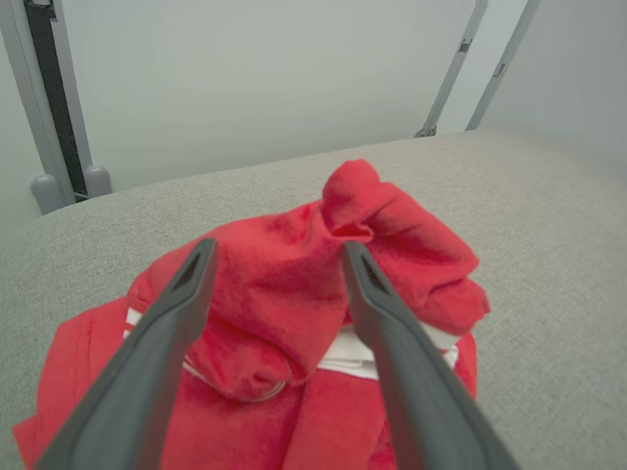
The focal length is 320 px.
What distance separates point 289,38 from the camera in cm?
62.0

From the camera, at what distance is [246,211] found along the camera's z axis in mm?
309

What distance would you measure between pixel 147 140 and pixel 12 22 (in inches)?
9.66

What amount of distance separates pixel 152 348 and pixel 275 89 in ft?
2.292

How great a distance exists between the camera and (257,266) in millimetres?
116

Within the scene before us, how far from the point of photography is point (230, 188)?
34.9 cm

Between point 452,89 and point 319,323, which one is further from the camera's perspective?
point 452,89

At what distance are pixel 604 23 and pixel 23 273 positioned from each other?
1178 mm

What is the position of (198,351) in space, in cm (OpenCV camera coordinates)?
(-4.4, 4.5, 11.8)

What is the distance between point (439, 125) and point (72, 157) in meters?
1.110

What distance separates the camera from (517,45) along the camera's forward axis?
0.914 meters

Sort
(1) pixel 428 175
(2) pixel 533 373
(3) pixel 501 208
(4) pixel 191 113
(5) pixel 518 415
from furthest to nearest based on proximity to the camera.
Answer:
(4) pixel 191 113 > (1) pixel 428 175 > (3) pixel 501 208 > (2) pixel 533 373 > (5) pixel 518 415

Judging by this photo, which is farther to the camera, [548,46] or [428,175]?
[548,46]

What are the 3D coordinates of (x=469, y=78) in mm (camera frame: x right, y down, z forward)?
(490, -495, 1031)

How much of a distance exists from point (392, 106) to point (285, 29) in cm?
47.3

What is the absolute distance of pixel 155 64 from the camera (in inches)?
19.50

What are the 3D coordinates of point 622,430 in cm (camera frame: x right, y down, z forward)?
(20.4, 12.9, 21.5)

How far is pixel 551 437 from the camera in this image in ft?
0.652

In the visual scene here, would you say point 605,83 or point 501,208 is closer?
point 501,208

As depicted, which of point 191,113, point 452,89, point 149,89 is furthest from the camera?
point 452,89

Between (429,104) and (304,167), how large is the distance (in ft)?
2.792

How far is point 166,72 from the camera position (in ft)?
1.684

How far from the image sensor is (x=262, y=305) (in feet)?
0.382
